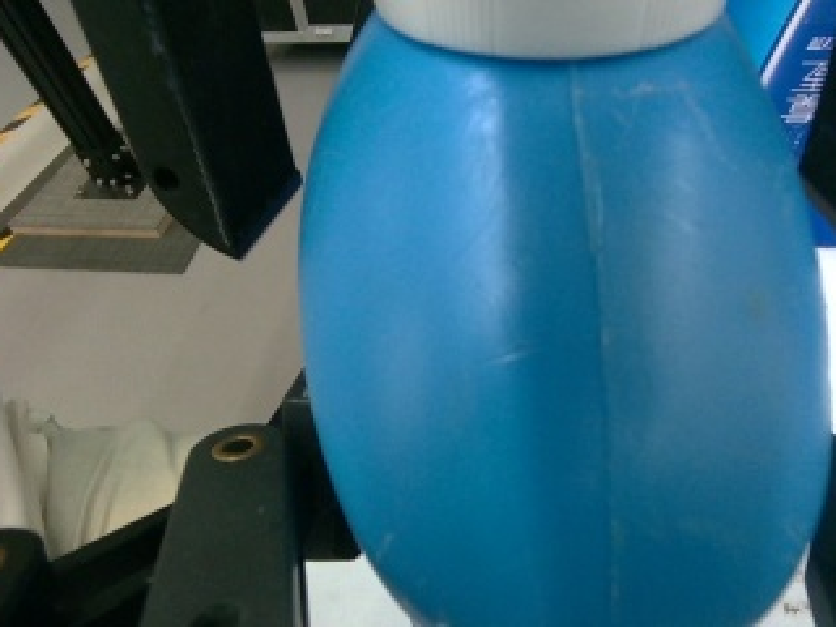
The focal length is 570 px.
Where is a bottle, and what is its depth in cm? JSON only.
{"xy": [562, 288], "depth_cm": 5.2}
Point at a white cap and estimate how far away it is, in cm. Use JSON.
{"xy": [518, 30], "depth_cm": 5.0}
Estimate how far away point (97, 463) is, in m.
0.39
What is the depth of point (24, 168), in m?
1.66
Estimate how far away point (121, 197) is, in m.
1.51
